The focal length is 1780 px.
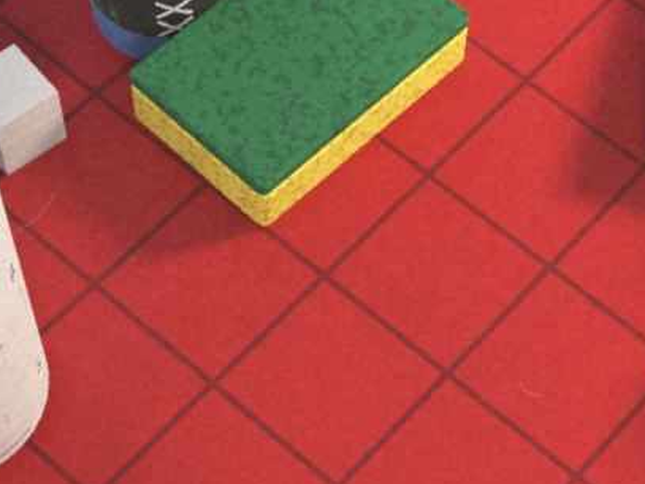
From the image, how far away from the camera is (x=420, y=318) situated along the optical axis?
57.7 centimetres

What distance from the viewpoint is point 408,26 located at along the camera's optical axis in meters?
0.602

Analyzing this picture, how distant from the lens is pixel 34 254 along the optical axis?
586 mm

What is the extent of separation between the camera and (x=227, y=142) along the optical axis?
578 mm

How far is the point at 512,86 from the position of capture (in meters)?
0.623

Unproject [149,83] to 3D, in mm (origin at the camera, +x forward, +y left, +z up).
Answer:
(589, 57, 52)

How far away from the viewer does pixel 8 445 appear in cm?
53.9

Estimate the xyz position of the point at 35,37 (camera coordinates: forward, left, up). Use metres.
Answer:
(0.630, 0.100, 0.071)

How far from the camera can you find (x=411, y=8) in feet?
1.987

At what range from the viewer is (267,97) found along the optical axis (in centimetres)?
58.7
